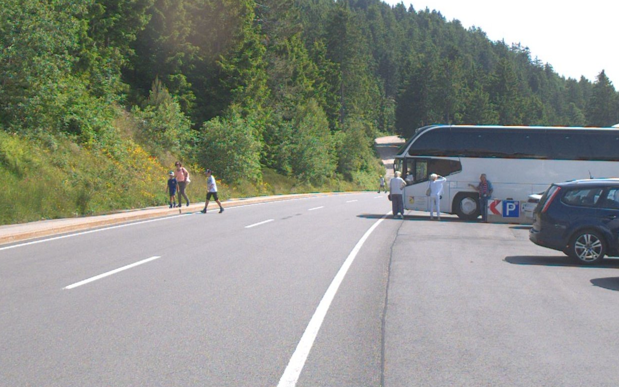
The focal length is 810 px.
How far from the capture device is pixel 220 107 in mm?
55951

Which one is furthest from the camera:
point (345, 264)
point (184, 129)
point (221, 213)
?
point (184, 129)

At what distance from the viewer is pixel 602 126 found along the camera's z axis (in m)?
28.9

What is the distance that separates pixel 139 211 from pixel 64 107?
6420 millimetres

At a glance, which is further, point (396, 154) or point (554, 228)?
point (396, 154)

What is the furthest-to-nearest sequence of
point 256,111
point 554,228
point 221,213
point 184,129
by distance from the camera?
point 256,111
point 184,129
point 221,213
point 554,228

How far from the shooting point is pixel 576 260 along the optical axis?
15.0 m

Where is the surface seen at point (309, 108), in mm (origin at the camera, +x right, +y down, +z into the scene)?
(56, -7533, 75051)

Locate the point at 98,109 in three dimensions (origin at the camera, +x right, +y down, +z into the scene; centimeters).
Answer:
(-895, -341, 3438)

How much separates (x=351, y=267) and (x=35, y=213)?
13.3 m

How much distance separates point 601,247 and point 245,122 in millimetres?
42425

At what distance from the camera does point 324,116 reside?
7532 cm

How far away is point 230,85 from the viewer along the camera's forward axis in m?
55.6

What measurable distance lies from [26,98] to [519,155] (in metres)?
17.6

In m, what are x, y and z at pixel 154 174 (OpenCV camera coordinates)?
(-7.21, -0.85, 37.61)

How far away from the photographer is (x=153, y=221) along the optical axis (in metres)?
24.2

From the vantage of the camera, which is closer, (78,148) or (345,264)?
(345,264)

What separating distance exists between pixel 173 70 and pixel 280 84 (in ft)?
55.5

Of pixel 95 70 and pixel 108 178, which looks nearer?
pixel 108 178

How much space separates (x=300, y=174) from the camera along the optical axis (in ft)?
219

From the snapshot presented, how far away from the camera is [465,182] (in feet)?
98.4

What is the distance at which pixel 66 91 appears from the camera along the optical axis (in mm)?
33668

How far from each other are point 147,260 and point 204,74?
44780 millimetres
